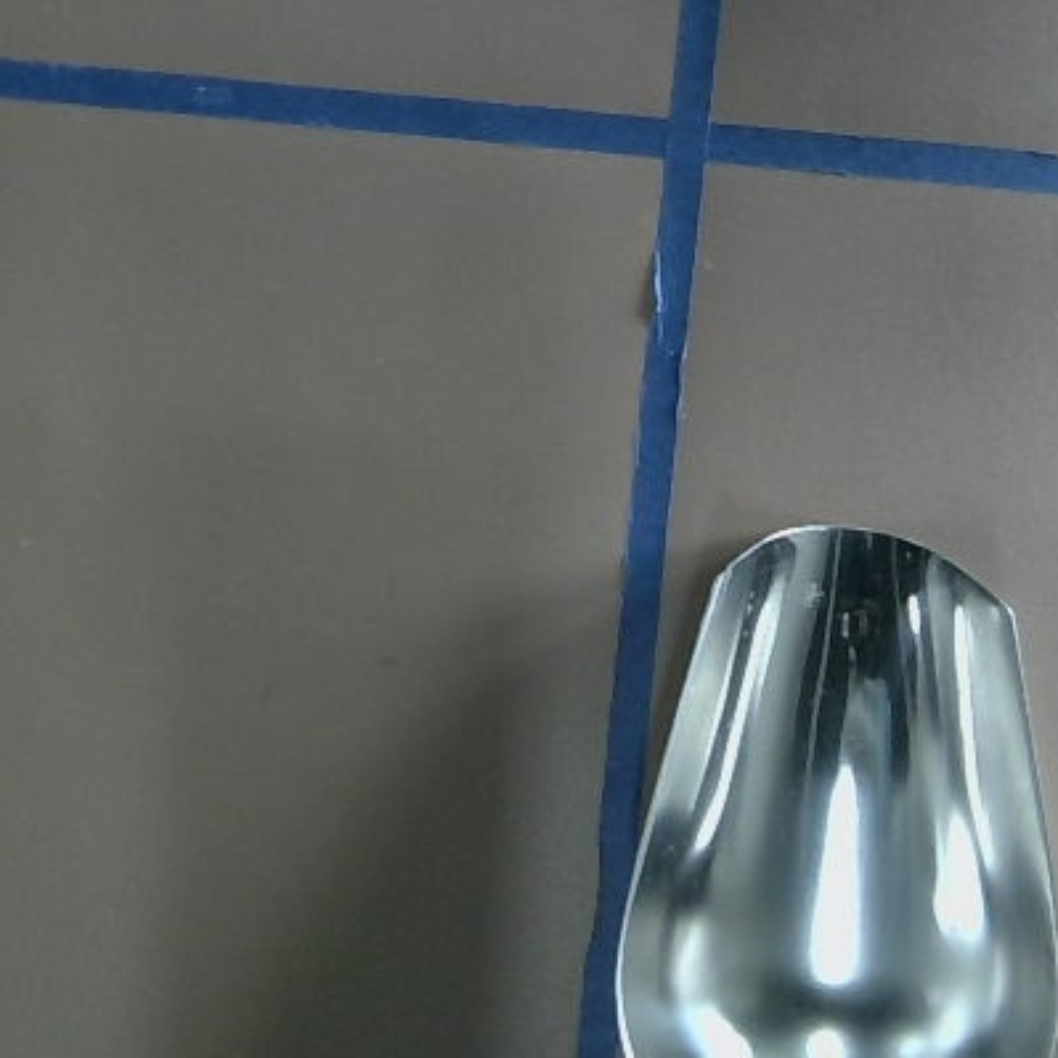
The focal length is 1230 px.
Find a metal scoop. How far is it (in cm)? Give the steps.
Position in the image: (828, 937)
Edge pixels: (653, 792), (1038, 792)
Size in the image = 1038 - 653 = 385 px
Real size ≈ 9.3 cm
Distance = focal length · real size / size in the image = 1230 · 9.3 / 385 = 29.7 cm
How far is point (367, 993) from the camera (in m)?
0.313
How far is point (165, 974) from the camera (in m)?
0.315
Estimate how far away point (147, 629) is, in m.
0.313
